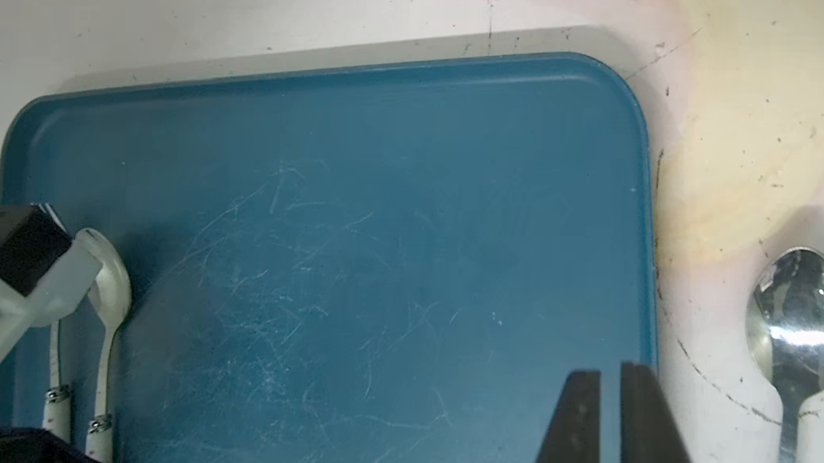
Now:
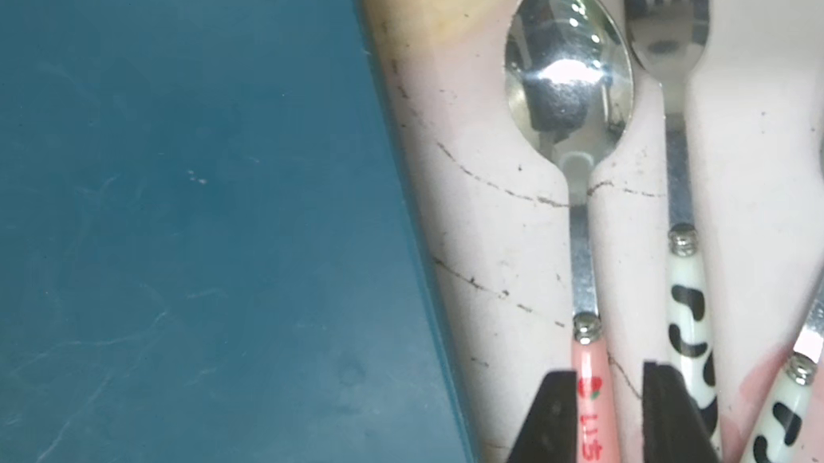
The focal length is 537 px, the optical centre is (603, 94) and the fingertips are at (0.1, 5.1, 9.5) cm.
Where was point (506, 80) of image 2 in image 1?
[752, 317]
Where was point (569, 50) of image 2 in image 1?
[811, 314]
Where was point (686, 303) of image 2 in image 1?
out of view
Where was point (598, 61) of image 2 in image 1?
out of view
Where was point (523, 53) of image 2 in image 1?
[776, 308]
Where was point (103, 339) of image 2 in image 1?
[392, 421]
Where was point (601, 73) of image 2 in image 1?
out of view
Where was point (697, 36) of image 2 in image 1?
out of view
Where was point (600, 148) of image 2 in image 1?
[817, 387]
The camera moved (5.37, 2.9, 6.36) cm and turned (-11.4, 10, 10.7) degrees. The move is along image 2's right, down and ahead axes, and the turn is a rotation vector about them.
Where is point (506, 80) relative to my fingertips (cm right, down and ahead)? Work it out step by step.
In image 1: (752, 317)
Lens distortion: small
Corrected for the turn = (752, 317) rotated by (11.4, -10, -10.7) degrees = (675, 175)
Shift in x = 675 − 506 = 169 px
Pixels from centre = 675 − 603 = 72 px
Depth = (focal length × move right − pixels from centre × move ahead) / shift = (537 × 5.37 − 72 × 6.36) / 169 = (2883.69 − 457.92) / 169 = 2425.77 / 169 = 14.4 cm
Right of the camera = (x − centre x) × depth / focal length = (506 − 603) × 14.4 / 537 = -2.6 cm
Down from the camera = (y − centre y) × depth / focal length = (80 − 94) × 14.4 / 537 = -0.4 cm
Offset = (right, down, depth) − fingertips = (-2.6, -0.4, 14.4) − (0.1, 5.1, 9.5) = (-2.7, -5.5, 4.9) cm
Is that point where the fingertips would close? no
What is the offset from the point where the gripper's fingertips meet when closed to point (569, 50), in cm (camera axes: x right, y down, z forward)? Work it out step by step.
In image 1: (811, 314)
Lens distortion: small
Corrected for the turn = (811, 314) rotated by (11.4, -10, -10.7) degrees = (725, 160)
Shift in x = 725 − 569 = 156 px
Pixels from centre = 725 − 603 = 122 px
Depth = (focal length × move right − pixels from centre × move ahead) / shift = (537 × 5.37 − 122 × 6.36) / 156 = (2883.69 − 775.92) / 156 = 2107.77 / 156 = 13.5 cm
Right of the camera = (x − centre x) × depth / focal length = (569 − 603) × 13.5 / 537 = -0.9 cm
Down from the camera = (y − centre y) × depth / focal length = (50 − 94) × 13.5 / 537 = -1.1 cm
Offset = (right, down, depth) − fingertips = (-0.9, -1.1, 13.5) − (0.1, 5.1, 9.5) = (-1.0, -6.2, 4.0) cm
Is that point where the fingertips would close? no
